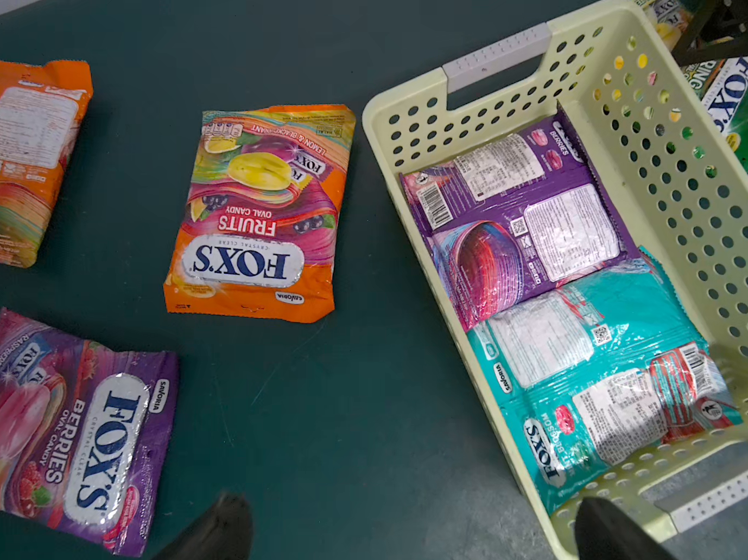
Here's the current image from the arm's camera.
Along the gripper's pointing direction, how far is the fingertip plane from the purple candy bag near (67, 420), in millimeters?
approximately 135mm
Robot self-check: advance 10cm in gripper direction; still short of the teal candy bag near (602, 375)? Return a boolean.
true
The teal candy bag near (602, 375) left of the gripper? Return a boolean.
false
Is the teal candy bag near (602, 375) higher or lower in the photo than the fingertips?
higher
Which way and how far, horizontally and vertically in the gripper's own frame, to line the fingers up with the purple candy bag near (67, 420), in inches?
9.6in to the left / 3.6in down
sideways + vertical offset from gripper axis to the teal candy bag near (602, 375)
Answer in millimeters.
133mm to the right / 66mm down
